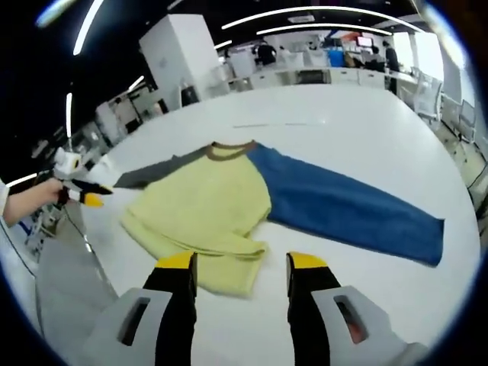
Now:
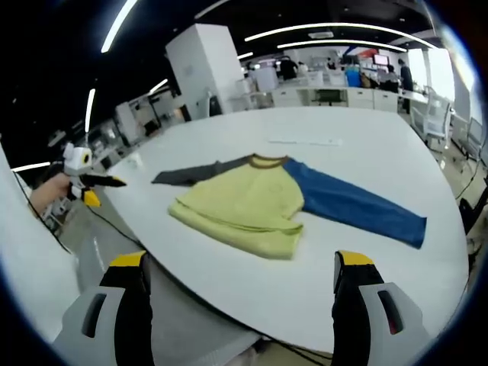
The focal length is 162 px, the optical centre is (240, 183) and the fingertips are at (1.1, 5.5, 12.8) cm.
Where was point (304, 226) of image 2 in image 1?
[268, 249]
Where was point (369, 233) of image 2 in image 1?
[370, 253]
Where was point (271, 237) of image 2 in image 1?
[219, 264]
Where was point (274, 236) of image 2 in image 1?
[224, 263]
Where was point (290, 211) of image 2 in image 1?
[249, 222]
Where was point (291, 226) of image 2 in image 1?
[247, 249]
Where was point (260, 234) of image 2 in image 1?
[207, 258]
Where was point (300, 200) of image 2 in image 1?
[265, 203]
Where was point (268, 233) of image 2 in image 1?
[216, 258]
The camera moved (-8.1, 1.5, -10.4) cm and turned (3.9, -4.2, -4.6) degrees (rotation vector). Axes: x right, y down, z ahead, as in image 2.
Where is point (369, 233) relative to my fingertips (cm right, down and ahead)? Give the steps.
In image 1: (370, 253)
Lens distortion: too large to triangulate
Estimated depth ≈ 22.4 cm
Right of the camera ≈ 24.3 cm
Down from the camera ≈ 9.6 cm
From the fingertips = (right, down, depth) - fingertips = (24.3, 9.6, 22.4) - (1.1, 5.5, 12.8) = (23.2, 4.1, 9.6) cm
Would closing now pinch that exact spot? no
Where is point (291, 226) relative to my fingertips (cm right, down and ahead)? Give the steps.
In image 1: (247, 249)
Lens distortion: too large to triangulate
Estimated depth ≈ 28.6 cm
Right of the camera ≈ 9.5 cm
Down from the camera ≈ 8.0 cm
From the fingertips = (right, down, depth) - fingertips = (9.5, 8.0, 28.6) - (1.1, 5.5, 12.8) = (8.4, 2.5, 15.8) cm
Would closing now pinch that exact spot? no
